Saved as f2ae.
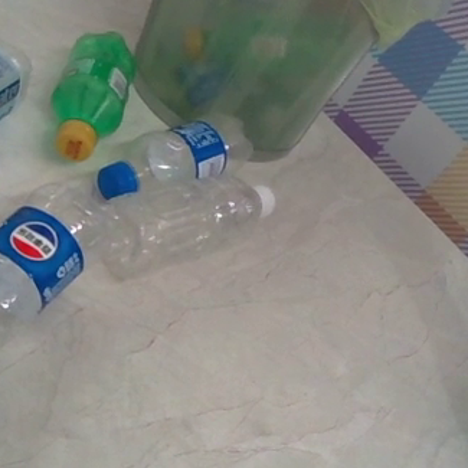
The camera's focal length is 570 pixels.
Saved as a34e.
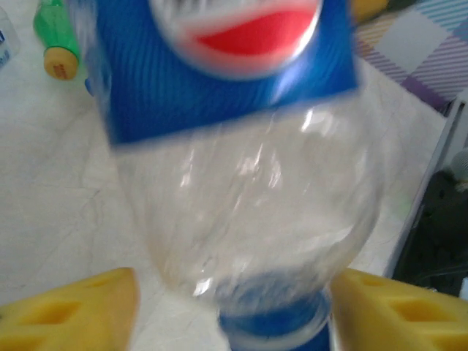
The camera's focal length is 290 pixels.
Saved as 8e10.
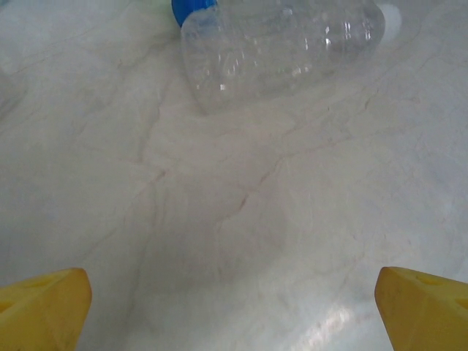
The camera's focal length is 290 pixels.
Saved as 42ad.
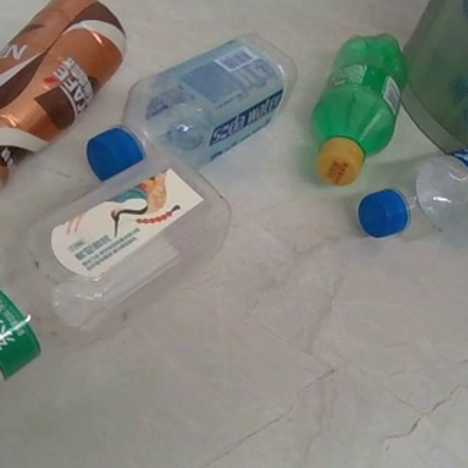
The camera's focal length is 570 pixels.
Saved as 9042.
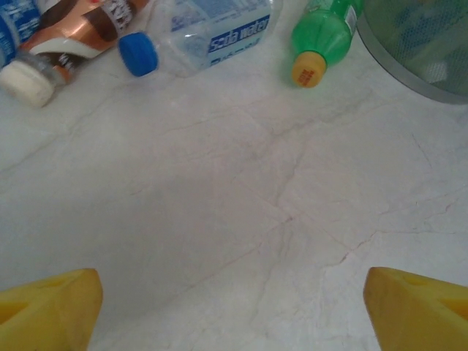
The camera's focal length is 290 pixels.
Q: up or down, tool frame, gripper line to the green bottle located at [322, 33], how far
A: 3.0 in up
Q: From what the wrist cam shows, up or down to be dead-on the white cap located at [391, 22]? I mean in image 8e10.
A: up
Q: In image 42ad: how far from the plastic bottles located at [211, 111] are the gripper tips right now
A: 10.8 in
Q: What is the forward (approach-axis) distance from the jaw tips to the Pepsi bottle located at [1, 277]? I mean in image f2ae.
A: 8.0 in
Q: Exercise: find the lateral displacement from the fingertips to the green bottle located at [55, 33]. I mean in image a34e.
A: 7.2 in left
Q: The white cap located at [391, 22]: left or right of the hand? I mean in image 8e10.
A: right
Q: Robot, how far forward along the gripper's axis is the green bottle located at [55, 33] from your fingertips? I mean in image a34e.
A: 10.4 in
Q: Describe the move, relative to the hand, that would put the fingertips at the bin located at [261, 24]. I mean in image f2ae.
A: 0.3 in right, 0.6 in up and 17.7 in forward
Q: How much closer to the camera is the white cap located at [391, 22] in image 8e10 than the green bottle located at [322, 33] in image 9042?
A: 2.5 in
